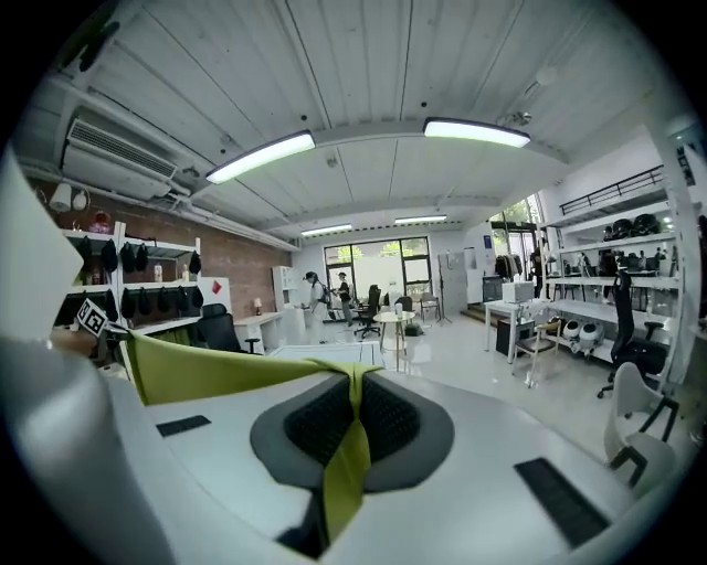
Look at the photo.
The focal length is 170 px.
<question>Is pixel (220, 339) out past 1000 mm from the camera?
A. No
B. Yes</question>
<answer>B</answer>
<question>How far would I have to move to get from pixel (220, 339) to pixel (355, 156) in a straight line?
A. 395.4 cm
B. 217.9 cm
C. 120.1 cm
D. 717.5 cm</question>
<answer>A</answer>
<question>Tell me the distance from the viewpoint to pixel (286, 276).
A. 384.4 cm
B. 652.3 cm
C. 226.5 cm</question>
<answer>B</answer>
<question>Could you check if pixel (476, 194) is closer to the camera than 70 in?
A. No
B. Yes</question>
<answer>A</answer>
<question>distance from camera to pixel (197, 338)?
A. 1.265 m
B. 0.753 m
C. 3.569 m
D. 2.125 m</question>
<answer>D</answer>
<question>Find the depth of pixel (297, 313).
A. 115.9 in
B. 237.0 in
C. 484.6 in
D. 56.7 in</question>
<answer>B</answer>
